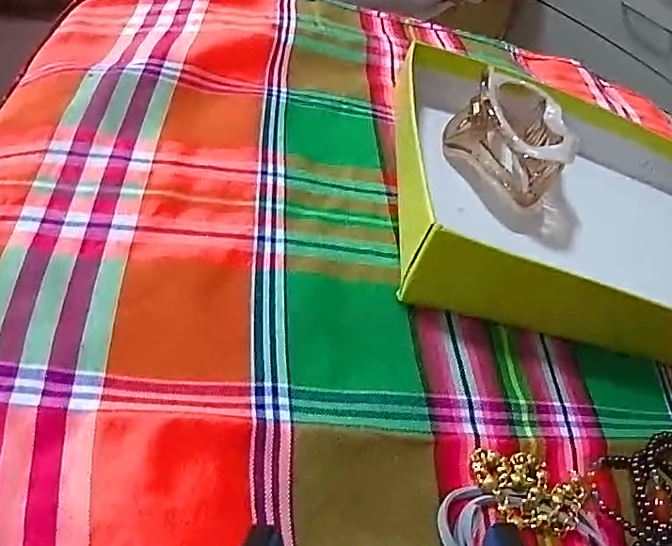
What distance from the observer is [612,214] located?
0.274 meters

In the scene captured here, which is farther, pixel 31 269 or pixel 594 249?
pixel 594 249

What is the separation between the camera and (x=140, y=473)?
0.432 feet

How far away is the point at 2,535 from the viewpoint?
4.39 inches

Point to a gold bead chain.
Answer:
(526, 487)

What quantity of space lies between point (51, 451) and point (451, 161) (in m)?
0.202

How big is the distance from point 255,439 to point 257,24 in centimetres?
23.8

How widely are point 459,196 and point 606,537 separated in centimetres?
14.8

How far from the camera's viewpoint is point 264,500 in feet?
0.448

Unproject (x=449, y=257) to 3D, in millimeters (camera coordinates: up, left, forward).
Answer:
(5, -35, 177)

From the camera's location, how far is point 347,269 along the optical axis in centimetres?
20.0

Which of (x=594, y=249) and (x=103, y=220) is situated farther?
(x=594, y=249)

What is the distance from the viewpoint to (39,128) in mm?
211

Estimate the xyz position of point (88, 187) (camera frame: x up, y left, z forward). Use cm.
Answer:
(3.4, 8.9, 19.6)

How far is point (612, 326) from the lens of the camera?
0.192 metres

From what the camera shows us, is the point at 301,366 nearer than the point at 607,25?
Yes

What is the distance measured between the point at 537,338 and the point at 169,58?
20.4 cm

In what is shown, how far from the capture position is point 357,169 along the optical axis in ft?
0.791
